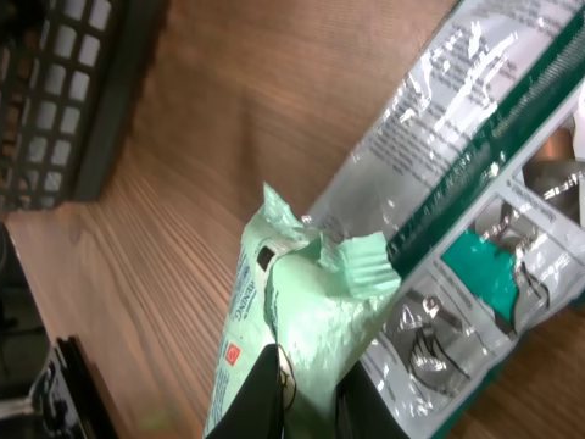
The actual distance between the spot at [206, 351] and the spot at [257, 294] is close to 8.6 inches.
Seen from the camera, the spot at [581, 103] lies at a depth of 5.7 inches.
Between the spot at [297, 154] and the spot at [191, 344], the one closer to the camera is the spot at [297, 154].
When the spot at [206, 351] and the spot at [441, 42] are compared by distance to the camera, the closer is the spot at [441, 42].
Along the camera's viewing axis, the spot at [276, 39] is 11.2 inches out.
